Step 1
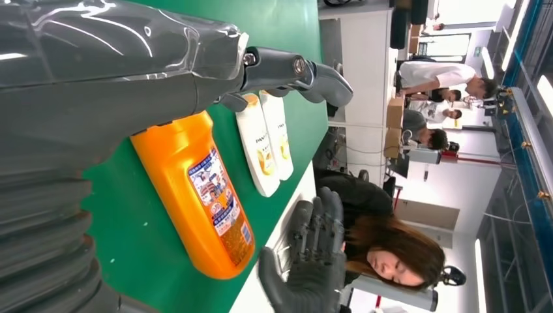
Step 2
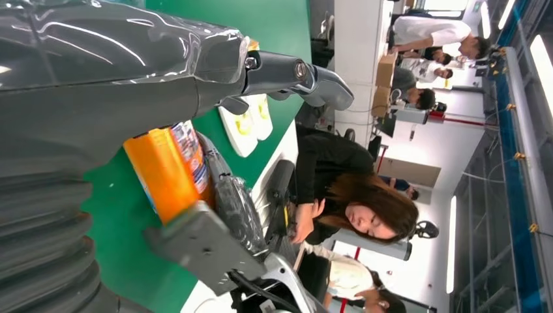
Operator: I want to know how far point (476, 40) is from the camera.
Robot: 232.1 cm
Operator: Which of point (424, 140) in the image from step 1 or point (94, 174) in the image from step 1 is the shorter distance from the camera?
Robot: Point (94, 174) in the image from step 1
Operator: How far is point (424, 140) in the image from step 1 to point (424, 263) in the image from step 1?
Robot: 199.0 cm
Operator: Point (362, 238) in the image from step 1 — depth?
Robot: 104.7 cm
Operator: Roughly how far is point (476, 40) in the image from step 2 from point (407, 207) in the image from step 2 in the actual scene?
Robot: 209.8 cm
